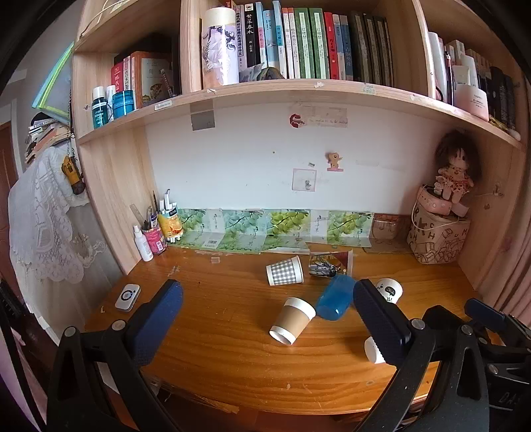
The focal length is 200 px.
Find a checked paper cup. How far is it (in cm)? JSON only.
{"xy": [284, 271], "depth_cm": 48.2}
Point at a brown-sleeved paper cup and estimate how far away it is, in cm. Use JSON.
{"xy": [292, 320], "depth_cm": 35.5}
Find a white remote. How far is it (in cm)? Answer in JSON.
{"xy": [128, 296], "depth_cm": 44.9}
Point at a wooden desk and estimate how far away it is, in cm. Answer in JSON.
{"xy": [216, 359], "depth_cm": 33.4}
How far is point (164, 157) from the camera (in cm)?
63.9
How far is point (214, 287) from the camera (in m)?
0.52
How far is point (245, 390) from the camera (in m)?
0.28
